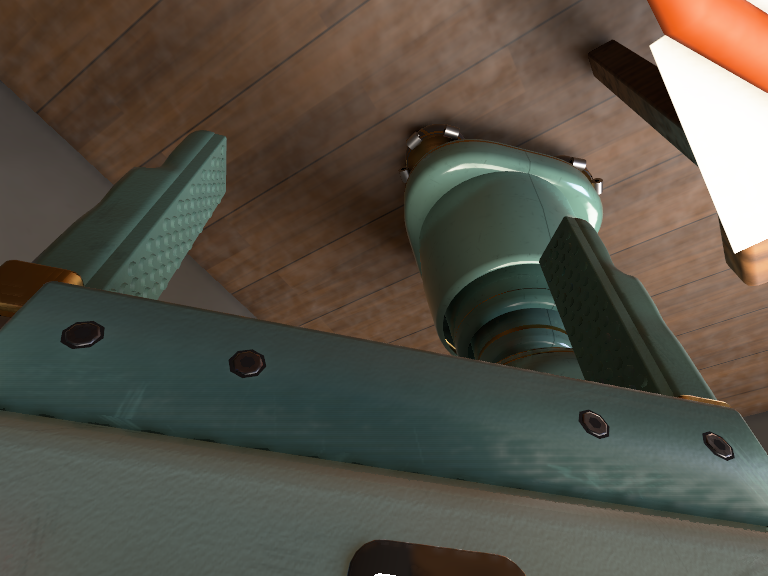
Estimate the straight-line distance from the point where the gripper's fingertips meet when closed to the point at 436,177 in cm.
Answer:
85.5

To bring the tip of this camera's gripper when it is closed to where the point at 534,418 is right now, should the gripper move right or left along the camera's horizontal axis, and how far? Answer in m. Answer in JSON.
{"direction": "right", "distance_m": 0.017}

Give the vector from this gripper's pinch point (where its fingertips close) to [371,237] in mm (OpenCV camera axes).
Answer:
(-43, -128, 1235)

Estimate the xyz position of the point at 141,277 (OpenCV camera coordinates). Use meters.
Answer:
(-0.052, -0.002, 0.096)

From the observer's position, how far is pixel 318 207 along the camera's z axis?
132.3cm

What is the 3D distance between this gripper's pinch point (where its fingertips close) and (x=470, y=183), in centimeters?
84.7

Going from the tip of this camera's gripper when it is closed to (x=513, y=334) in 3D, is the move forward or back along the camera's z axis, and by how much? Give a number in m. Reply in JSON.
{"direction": "forward", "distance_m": 0.584}

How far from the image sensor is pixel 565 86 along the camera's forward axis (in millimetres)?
1086

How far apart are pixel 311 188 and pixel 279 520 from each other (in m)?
1.291

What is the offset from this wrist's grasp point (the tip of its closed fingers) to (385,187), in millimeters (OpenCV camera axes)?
(0, -257, 1124)

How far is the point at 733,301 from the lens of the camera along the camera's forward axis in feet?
4.933

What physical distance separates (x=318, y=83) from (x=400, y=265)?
594mm

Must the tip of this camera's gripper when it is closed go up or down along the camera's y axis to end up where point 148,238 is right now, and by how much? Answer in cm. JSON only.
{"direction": "down", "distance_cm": 1.8}

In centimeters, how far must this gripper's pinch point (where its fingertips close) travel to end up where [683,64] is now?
39.3

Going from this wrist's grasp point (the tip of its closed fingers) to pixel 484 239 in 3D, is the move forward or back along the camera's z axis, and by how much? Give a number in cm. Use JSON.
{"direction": "forward", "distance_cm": 66.9}

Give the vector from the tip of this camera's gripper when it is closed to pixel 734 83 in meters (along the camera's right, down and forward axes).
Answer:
(0.310, -0.155, 0.253)

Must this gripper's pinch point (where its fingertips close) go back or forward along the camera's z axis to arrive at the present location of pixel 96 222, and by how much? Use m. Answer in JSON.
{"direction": "back", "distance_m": 0.058}

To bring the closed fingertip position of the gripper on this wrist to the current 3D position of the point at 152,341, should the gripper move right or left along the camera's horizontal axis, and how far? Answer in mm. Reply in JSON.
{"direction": "left", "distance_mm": 34}

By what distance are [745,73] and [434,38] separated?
0.785 meters

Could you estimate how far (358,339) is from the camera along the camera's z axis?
0.068m
